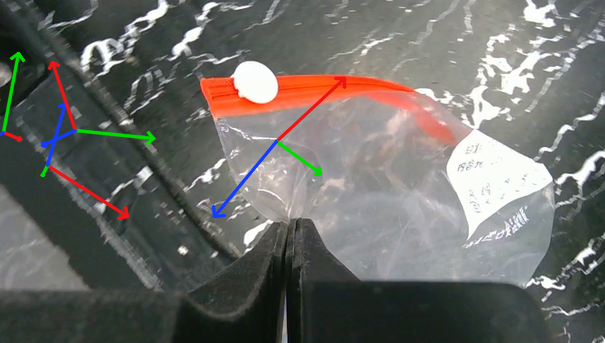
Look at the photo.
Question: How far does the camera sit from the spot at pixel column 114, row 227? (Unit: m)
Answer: 0.345 m

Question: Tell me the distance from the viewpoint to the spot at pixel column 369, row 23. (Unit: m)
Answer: 0.309 m

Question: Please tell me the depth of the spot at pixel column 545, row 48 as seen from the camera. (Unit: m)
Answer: 0.302 m

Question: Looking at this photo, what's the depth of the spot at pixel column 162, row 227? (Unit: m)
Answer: 0.343 m

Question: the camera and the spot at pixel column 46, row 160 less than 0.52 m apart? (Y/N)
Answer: Y

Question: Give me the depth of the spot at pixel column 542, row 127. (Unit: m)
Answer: 0.310 m

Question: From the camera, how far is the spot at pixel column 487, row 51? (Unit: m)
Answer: 0.306 m

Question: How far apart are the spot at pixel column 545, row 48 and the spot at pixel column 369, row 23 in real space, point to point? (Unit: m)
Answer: 0.139 m

